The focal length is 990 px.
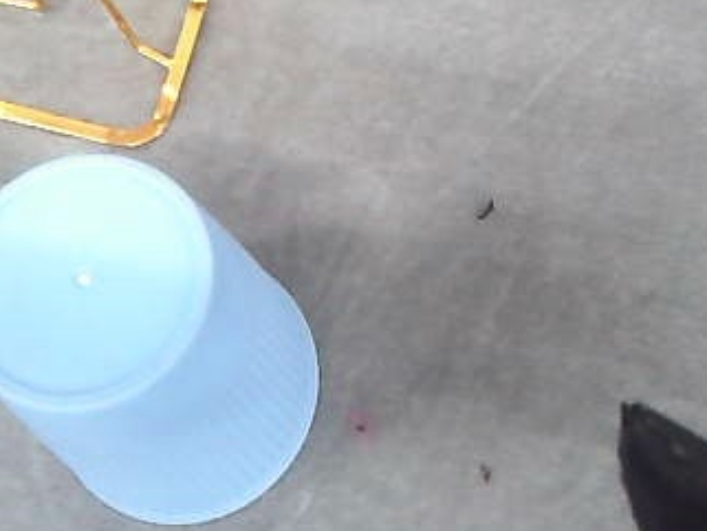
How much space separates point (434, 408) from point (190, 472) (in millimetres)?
81

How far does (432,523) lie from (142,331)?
0.126 m

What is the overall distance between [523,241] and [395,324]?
0.156ft

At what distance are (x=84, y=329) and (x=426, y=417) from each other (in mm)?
129

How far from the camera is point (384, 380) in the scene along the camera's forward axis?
30.4 centimetres

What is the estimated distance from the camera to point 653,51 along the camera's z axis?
332 millimetres

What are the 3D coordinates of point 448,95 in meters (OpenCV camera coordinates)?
(0.031, -0.056, 0.331)

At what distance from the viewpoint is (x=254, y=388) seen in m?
0.242

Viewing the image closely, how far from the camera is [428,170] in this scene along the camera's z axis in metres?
0.323

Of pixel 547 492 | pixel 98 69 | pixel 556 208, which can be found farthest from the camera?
pixel 98 69

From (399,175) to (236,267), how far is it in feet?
0.364

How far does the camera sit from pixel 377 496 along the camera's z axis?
293mm

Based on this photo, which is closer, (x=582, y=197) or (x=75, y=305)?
(x=75, y=305)

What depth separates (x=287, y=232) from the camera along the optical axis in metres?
0.319

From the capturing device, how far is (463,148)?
0.325 metres

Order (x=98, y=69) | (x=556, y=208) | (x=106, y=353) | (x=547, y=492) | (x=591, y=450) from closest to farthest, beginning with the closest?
(x=591, y=450) < (x=106, y=353) < (x=547, y=492) < (x=556, y=208) < (x=98, y=69)

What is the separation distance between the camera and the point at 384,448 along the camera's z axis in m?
0.298

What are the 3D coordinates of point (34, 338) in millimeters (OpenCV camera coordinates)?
(-65, 15, 200)

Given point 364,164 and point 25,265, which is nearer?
point 25,265

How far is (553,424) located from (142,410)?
5.44 inches

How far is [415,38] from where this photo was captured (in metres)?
0.338

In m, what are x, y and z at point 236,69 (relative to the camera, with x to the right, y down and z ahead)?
(-0.040, -0.068, 0.338)

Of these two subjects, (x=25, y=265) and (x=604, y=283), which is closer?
(x=25, y=265)
